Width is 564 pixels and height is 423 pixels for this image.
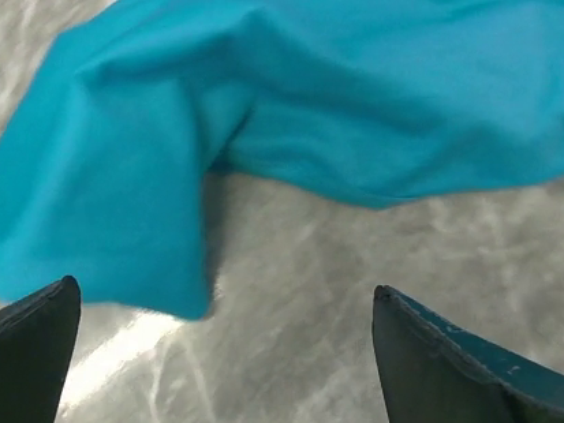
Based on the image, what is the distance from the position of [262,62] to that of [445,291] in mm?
156

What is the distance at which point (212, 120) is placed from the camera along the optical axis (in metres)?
0.273

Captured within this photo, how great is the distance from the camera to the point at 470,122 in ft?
0.845

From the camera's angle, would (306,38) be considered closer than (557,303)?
Yes

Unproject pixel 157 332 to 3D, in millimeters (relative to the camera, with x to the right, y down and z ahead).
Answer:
(-69, 67, 290)

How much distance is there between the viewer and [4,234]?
0.218 m

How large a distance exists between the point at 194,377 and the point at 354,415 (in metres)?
0.088

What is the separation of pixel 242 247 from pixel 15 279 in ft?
0.403

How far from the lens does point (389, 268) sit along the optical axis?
297 millimetres

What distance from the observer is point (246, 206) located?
30.3 cm

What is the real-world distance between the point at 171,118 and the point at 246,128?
5.1 cm

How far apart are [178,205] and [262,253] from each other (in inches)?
2.63

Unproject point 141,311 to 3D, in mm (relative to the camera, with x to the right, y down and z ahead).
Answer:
(-79, 56, 292)

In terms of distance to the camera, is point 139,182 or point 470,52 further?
point 470,52

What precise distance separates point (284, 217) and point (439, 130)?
0.094 m

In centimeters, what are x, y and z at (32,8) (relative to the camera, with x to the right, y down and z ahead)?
(-15.6, -12.7, 32.7)

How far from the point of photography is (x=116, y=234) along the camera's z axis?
0.235 metres

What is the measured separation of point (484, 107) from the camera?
26.0 centimetres

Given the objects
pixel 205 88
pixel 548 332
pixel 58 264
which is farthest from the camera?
pixel 548 332

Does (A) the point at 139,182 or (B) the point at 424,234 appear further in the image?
(B) the point at 424,234

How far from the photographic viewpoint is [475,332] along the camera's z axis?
29.1 centimetres

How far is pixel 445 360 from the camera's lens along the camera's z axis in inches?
3.77

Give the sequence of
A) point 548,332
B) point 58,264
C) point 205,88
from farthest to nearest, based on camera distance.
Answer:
point 548,332 → point 205,88 → point 58,264
